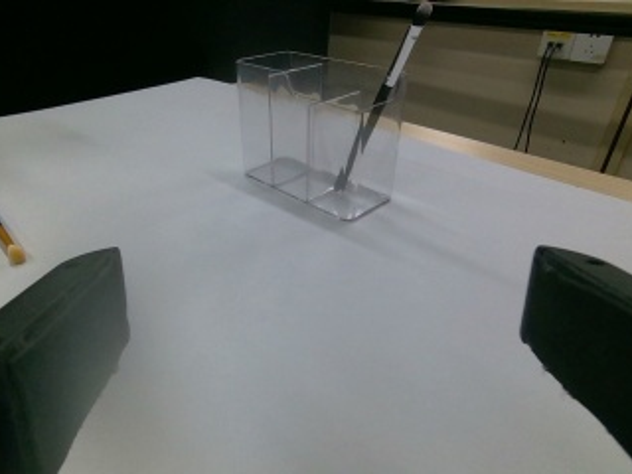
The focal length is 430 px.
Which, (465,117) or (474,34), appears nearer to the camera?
(474,34)

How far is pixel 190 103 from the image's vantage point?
23.05 inches

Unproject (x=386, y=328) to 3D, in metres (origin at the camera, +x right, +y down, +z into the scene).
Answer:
(0.037, 0.049, 0.230)

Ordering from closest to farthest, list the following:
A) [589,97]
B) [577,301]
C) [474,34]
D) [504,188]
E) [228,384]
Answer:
[577,301], [228,384], [504,188], [589,97], [474,34]

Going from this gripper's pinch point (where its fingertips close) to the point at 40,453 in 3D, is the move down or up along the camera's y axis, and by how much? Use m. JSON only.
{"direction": "down", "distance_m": 0.022}

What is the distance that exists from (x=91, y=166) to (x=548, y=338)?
42.4 centimetres

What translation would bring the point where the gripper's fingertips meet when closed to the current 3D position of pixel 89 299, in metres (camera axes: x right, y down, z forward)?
(-0.036, 0.003, -0.048)

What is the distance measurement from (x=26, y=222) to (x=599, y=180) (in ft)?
1.714

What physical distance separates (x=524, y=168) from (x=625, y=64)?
1078 millimetres

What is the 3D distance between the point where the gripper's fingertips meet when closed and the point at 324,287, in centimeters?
14.8

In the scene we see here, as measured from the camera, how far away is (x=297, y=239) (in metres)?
0.301

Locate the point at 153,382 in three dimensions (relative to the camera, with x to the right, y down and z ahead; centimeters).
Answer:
(-7.6, 6.8, 19.6)

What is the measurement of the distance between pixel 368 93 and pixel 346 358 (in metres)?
0.207

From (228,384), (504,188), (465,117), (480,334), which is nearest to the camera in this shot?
(228,384)

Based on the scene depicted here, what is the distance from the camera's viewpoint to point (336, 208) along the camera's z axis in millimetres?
323

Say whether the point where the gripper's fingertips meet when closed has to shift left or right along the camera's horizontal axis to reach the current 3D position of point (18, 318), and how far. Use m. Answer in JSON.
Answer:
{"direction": "left", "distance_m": 0.040}

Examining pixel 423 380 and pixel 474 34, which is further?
pixel 474 34

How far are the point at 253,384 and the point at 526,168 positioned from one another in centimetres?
39.2

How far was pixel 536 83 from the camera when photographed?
138.4 cm

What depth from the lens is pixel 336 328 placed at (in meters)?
0.229

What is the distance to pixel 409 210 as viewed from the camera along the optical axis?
34.1cm

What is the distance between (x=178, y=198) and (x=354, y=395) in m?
0.230

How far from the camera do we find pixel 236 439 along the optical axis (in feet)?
0.570

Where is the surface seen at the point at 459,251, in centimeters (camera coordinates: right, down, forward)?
(9.5, 1.0, 29.3)

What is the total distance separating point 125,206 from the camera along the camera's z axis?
13.26 inches

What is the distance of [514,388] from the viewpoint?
20.1cm

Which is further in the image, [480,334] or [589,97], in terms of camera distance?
[589,97]
